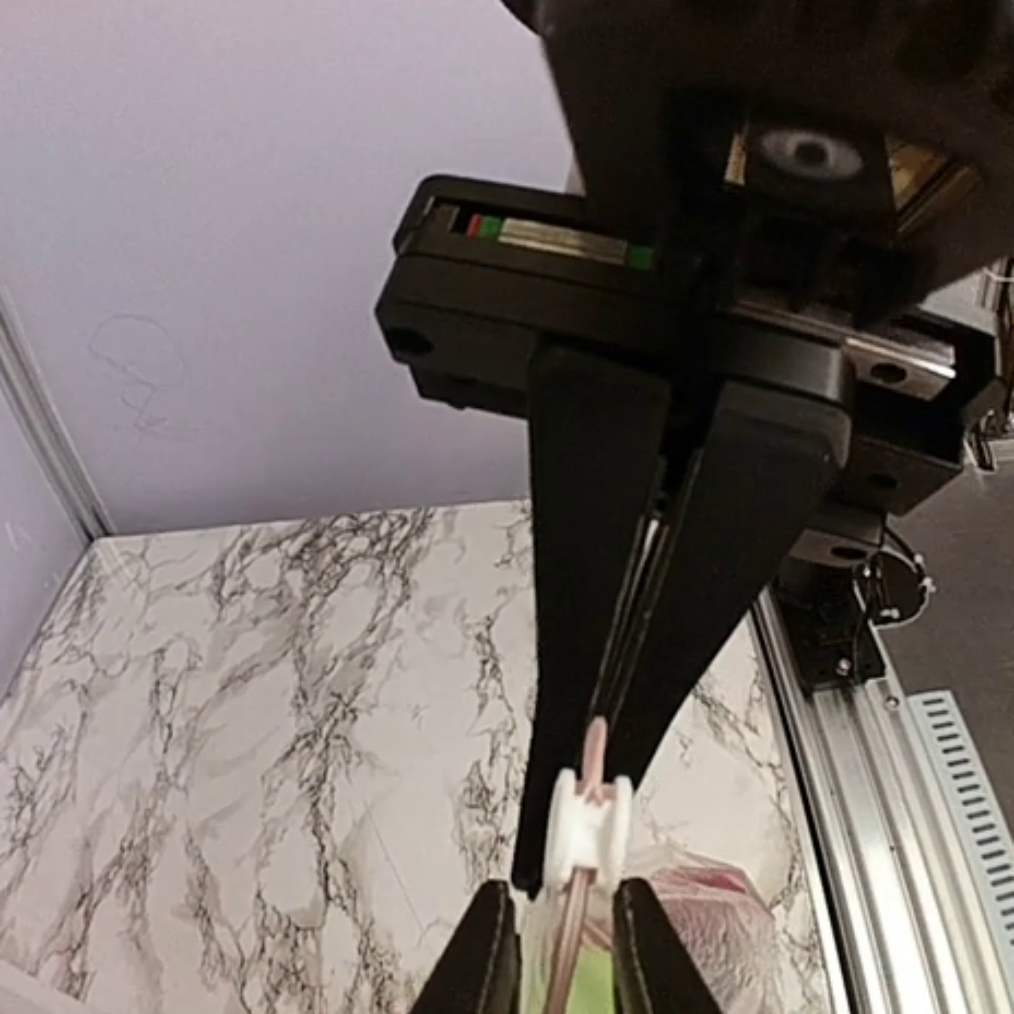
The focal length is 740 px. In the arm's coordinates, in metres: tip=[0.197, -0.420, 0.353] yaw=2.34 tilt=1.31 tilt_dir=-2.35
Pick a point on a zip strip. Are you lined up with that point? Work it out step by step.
Zip strip: at (593, 752)
Going straight down, the gripper lands at: (565, 909)
Gap right in the picture ≈ 0.005 m
Gap up in the picture ≈ 0.017 m
Picture right, in the arm's axes = (cos(yaw), sin(yaw)) = (cos(2.34), sin(2.34)) = (-0.696, 0.718)
Picture up, in the arm's axes = (-sin(yaw), cos(yaw)) = (-0.718, -0.696)
Move = gap right * picture right + gap up * picture up = 0.005 * (-0.696, 0.718) + 0.017 * (-0.718, -0.696) = (-0.016, -0.008) m
Target = tip + move = (0.197, -0.420) + (-0.016, -0.008) = (0.181, -0.428) m
Length of the move = sqrt((-0.016)^2 + (-0.008)^2) = 0.018 m
Lined up (within 0.02 m)? 0.018 < 0.02, so yes
